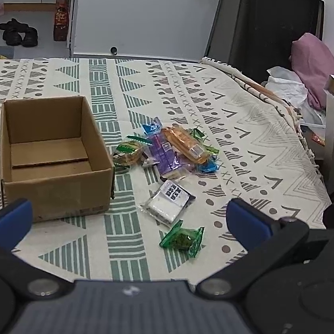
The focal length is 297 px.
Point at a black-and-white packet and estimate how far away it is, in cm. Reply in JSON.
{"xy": [167, 198], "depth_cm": 47.4}
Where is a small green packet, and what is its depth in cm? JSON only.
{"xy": [181, 239], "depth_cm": 41.2}
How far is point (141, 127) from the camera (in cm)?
65.7
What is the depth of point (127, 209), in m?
0.469
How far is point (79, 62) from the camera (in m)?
0.879
